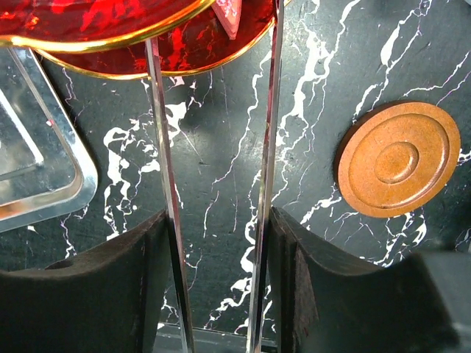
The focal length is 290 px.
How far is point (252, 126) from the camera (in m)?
0.239
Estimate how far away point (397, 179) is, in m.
0.264
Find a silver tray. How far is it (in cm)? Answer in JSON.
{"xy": [48, 170], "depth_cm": 24.2}
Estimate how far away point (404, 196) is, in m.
0.269
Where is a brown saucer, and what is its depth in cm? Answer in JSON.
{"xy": [396, 158], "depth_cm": 25.7}
